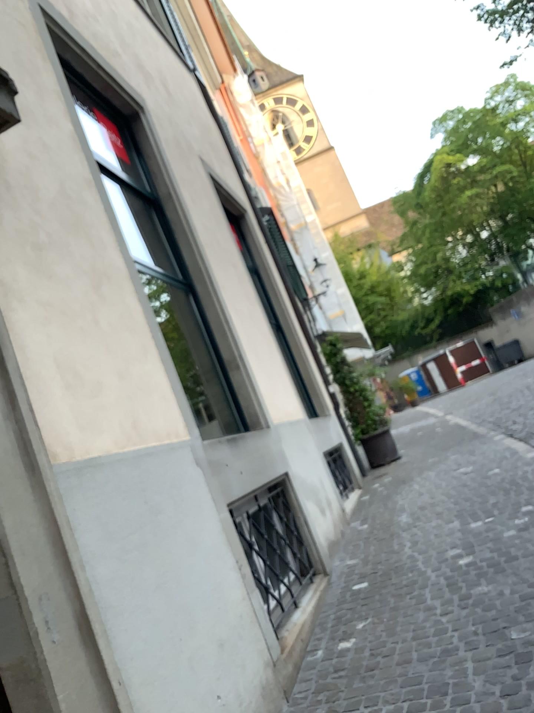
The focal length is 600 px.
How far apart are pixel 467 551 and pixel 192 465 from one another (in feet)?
6.80

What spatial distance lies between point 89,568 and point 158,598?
0.45 meters

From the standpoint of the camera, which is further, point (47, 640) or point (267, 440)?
point (267, 440)

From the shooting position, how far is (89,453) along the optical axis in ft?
7.75

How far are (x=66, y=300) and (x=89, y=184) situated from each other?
3.49 ft

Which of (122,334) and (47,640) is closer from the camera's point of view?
(47,640)

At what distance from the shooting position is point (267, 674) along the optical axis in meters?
3.01

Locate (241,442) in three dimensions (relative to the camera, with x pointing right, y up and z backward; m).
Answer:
(-0.18, -0.62, -4.25)

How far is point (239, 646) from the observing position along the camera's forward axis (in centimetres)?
285

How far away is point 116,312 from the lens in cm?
315

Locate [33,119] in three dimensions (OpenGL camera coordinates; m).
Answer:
(-1.25, 1.25, -3.21)

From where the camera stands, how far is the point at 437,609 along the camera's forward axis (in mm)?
3365

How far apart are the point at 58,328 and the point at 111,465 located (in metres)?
0.62

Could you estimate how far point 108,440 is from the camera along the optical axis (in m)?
2.54

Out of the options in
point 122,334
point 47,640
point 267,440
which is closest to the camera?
point 47,640

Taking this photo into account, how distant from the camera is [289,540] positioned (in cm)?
440

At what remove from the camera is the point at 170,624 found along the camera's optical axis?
2.39m

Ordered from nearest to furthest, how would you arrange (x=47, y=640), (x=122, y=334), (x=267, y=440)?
(x=47, y=640) < (x=122, y=334) < (x=267, y=440)

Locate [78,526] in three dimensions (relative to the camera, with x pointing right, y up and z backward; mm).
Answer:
(-659, -595, -2090)

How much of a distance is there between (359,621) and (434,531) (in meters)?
1.32

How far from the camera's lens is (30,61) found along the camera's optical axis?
11.6 feet

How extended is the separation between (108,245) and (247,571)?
1.98m
